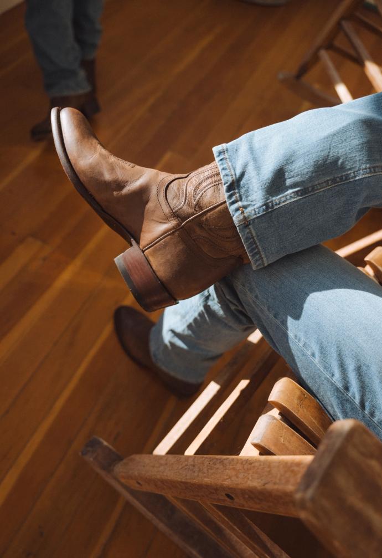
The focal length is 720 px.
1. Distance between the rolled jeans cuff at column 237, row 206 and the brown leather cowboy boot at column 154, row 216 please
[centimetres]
12.1
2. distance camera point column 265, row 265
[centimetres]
94.3
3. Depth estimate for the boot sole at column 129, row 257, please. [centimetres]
99.2
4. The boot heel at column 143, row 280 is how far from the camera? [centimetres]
98.2
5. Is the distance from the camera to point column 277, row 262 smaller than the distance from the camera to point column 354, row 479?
No.
